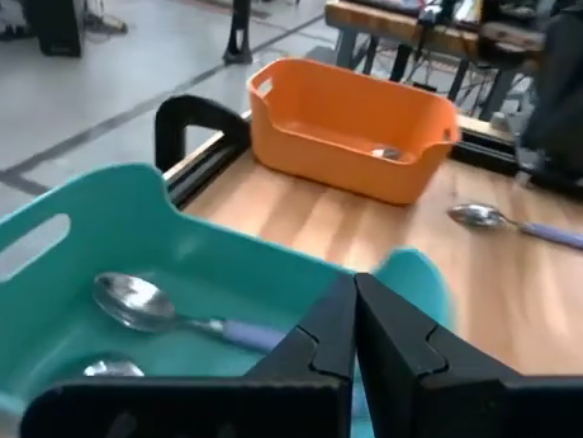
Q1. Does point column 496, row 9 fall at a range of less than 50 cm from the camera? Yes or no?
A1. Yes

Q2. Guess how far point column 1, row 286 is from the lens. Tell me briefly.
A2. The depth is 19.6 cm.

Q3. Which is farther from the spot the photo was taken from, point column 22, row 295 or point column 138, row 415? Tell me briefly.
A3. The farther one is point column 22, row 295.

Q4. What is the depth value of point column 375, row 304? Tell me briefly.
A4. 8.4 cm or so.

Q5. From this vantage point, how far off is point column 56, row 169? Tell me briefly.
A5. Its depth is about 187.6 cm.

